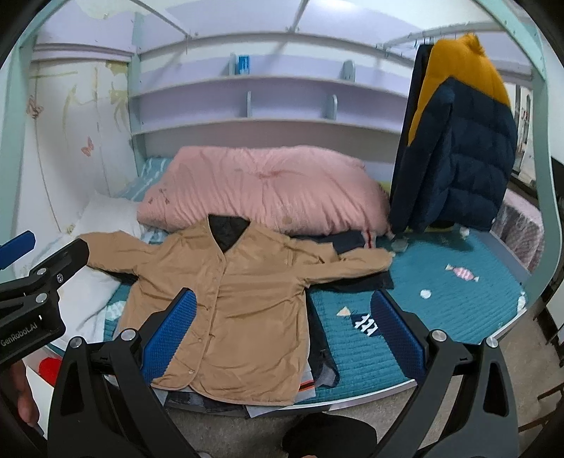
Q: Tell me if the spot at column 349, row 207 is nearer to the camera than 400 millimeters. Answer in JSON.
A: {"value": false}
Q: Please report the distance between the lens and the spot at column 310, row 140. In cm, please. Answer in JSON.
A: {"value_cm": 118.0}
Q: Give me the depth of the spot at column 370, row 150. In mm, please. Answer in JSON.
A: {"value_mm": 1234}
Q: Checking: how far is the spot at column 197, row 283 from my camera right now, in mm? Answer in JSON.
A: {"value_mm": 536}
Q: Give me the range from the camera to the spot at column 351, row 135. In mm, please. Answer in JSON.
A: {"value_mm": 1170}
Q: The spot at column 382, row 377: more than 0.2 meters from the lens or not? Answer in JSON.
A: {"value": true}
